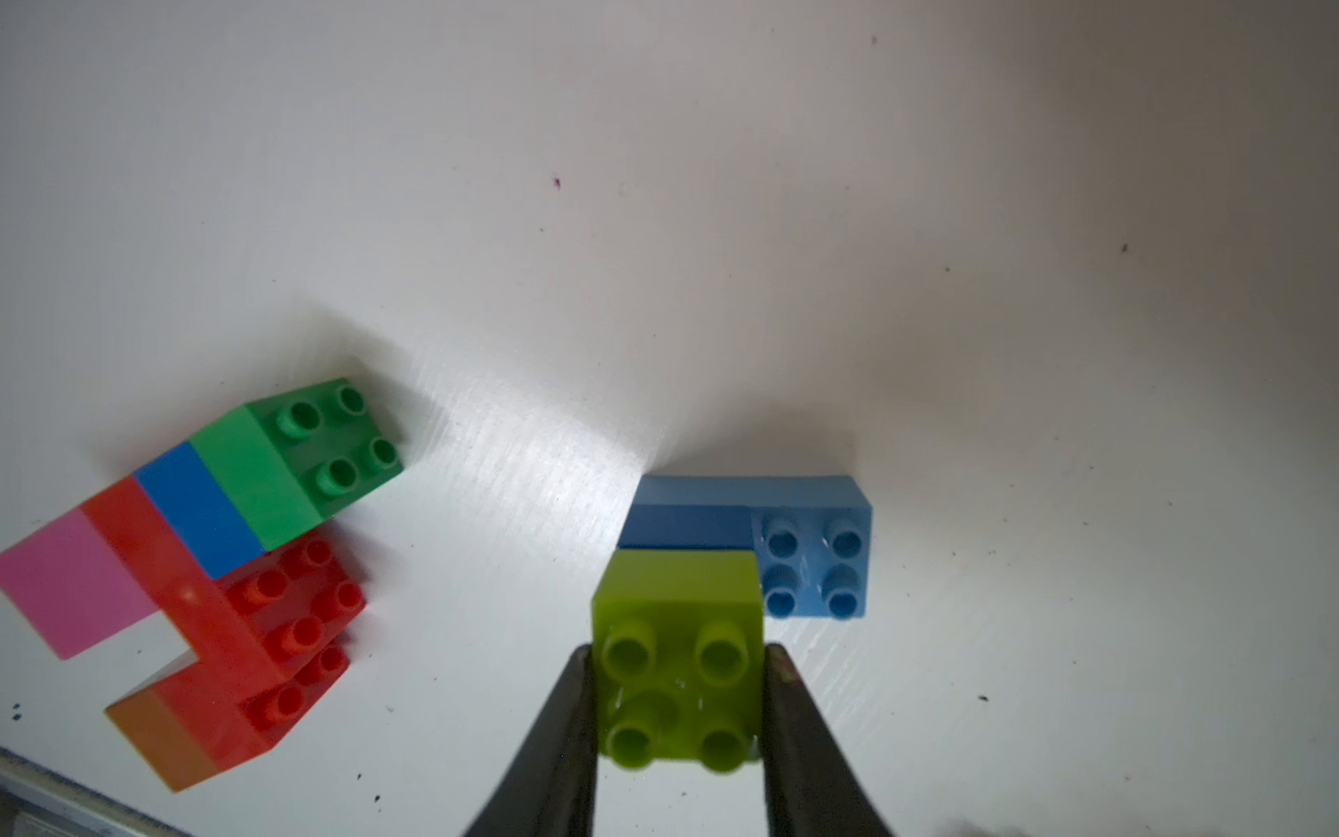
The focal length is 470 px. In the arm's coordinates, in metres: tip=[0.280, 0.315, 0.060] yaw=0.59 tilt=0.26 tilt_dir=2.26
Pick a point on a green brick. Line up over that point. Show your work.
Green brick: at (676, 608)
Where the gripper would land: (680, 679)
Gap right in the image ≈ -0.001 m
Gap up in the image ≈ 0.021 m
Image right, in the arm's axes = (cos(yaw), sin(yaw)) = (cos(0.59), sin(0.59)) = (0.831, 0.556)
Image up, in the arm's axes = (-sin(yaw), cos(yaw)) = (-0.556, 0.831)
Move = gap right * image right + gap up * image up = -0.001 * (0.831, 0.556) + 0.021 * (-0.556, 0.831) = (-0.013, 0.017) m
New position = tip + move = (0.280, 0.315) + (-0.013, 0.017) = (0.267, 0.332) m
Length of the move = sqrt((-0.013)^2 + 0.017^2) = 0.021 m
Lined up to begin with (within 0.02 m)? 0.021 >= 0.02, so no
